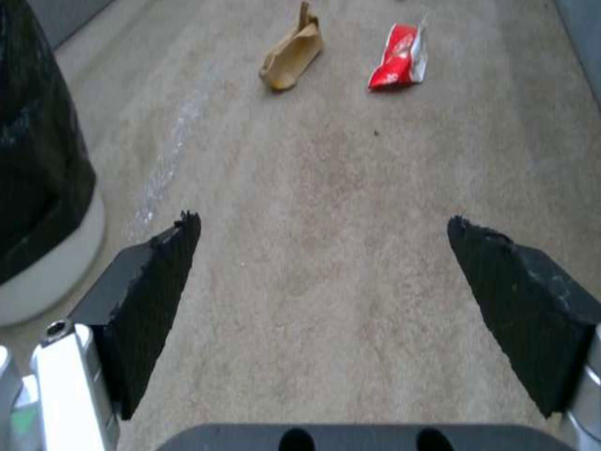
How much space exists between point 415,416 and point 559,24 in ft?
2.34

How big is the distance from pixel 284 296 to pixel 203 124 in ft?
1.13

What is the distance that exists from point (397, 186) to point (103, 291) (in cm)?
44.5

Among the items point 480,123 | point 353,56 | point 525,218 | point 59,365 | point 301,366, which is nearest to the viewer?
point 59,365

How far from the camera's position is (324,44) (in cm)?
70.8

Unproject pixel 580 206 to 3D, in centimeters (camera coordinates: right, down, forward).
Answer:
(38.4, -2.0, 41.7)

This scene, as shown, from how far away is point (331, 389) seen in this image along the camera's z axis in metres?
0.34

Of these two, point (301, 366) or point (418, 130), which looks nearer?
point (301, 366)

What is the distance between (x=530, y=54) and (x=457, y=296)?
1.555 feet

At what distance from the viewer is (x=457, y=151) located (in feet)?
1.62

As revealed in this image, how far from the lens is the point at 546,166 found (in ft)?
1.50

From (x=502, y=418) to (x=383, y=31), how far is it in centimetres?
63.1

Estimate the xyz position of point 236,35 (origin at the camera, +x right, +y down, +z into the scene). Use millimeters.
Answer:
(-163, -363, 778)

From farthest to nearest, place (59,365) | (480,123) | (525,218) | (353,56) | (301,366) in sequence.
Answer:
(353,56), (480,123), (525,218), (301,366), (59,365)

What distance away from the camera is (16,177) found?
0.34 metres

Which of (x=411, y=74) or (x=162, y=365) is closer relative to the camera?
(x=162, y=365)

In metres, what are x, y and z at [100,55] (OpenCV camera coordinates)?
(-0.528, -0.337, 0.805)

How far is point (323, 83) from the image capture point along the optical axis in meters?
0.63

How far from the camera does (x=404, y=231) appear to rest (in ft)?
1.41

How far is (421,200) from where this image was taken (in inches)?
17.80

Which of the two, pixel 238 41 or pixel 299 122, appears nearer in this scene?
pixel 299 122

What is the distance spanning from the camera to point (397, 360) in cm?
34.3

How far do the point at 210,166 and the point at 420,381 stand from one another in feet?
1.35
